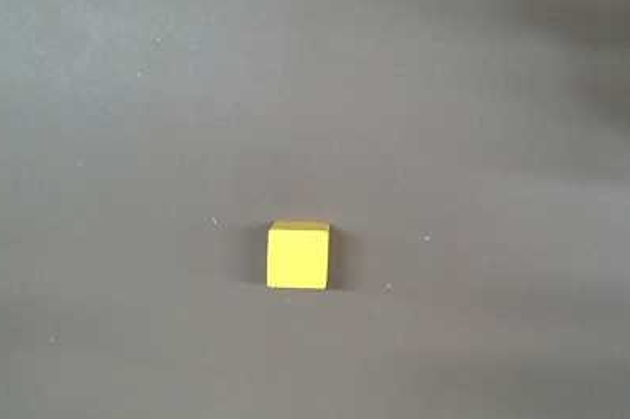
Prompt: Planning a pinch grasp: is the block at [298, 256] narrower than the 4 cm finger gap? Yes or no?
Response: no

